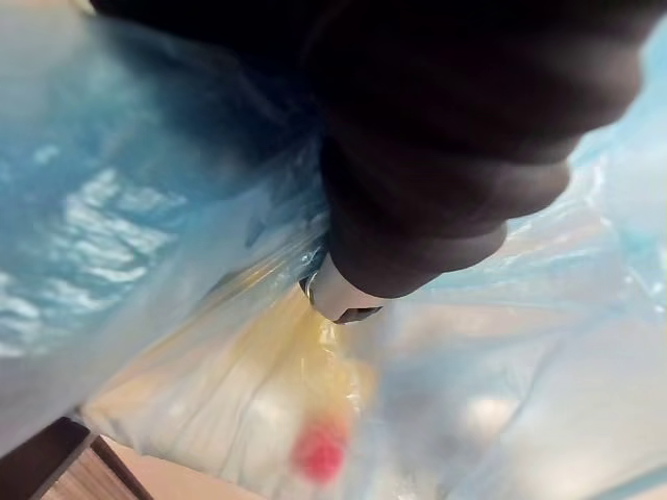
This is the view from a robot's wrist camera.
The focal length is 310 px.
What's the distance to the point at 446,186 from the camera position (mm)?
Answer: 61mm
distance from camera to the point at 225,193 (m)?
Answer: 0.091m
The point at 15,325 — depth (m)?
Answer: 0.079m
